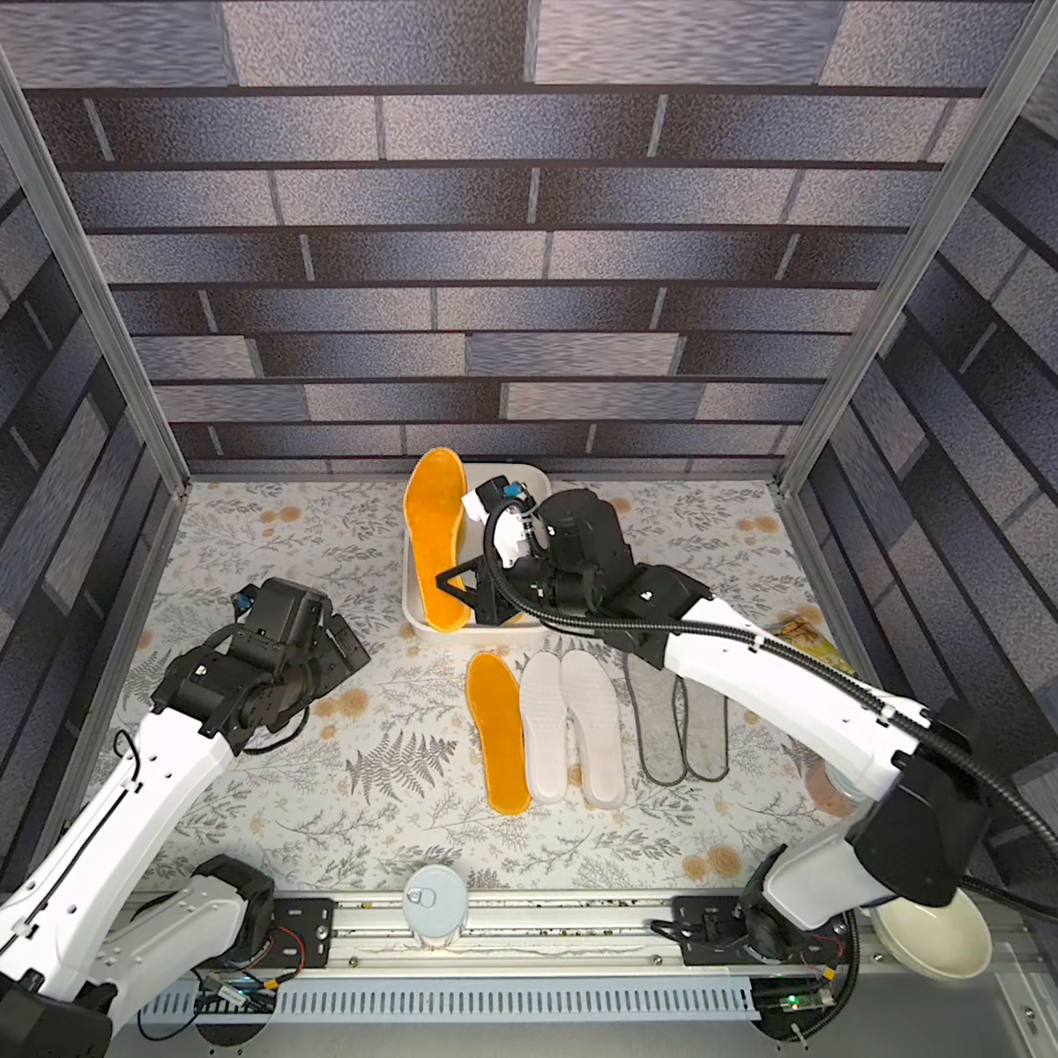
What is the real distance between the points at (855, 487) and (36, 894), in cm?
121.0
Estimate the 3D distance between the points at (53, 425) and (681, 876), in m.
1.028
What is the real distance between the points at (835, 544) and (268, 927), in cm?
106.9
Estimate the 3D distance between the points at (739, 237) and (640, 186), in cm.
17.2
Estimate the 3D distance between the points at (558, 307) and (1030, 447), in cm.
62.9
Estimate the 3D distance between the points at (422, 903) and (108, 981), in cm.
34.9
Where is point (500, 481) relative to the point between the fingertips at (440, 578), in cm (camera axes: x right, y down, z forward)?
6.4, -10.6, -6.9
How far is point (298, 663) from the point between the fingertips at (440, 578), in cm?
19.0
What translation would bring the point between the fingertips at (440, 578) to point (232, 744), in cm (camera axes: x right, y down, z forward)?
-16.0, 11.6, -23.2
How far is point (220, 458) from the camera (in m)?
1.242
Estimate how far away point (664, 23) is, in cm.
74.1
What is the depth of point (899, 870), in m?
0.457
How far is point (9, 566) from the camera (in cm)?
79.9
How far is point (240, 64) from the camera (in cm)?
76.2
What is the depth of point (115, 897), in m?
0.429
